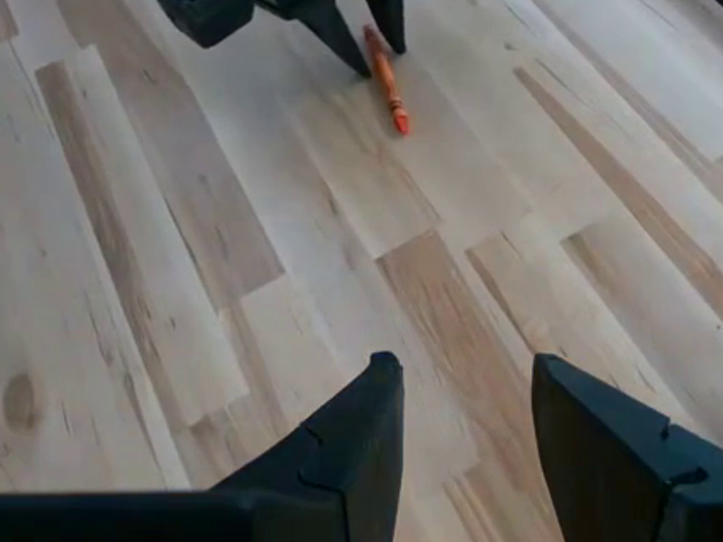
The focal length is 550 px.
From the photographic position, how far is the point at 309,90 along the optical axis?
0.355 metres

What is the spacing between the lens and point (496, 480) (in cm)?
24.7

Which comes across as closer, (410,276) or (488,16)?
(410,276)

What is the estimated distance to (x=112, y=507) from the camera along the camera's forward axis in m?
0.036

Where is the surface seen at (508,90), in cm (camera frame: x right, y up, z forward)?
(9.1, 11.0, 32.9)

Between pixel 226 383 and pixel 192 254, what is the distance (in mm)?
79

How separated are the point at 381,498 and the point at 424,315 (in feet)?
0.689

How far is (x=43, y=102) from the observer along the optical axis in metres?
0.388

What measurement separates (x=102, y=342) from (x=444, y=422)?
0.189 m

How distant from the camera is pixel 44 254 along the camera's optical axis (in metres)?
0.340

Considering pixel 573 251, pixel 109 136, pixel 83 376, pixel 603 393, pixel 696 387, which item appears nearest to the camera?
pixel 603 393

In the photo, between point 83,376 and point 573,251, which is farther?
point 83,376

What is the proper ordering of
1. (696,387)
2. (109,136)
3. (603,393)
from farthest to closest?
1. (109,136)
2. (696,387)
3. (603,393)

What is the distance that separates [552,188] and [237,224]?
0.180 meters

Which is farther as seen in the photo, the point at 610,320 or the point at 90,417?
the point at 90,417

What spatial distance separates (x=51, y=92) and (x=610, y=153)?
14.24 inches

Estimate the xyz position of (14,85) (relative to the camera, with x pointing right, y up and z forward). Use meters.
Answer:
(-0.232, 0.125, 0.398)

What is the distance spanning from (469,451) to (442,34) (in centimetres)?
25.9

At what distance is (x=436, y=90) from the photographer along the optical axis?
338 mm

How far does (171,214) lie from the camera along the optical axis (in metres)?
0.336

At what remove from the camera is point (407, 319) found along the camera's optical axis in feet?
0.935

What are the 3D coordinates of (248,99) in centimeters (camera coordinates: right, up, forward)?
(-7.0, 10.9, 36.0)

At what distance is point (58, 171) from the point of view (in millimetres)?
363
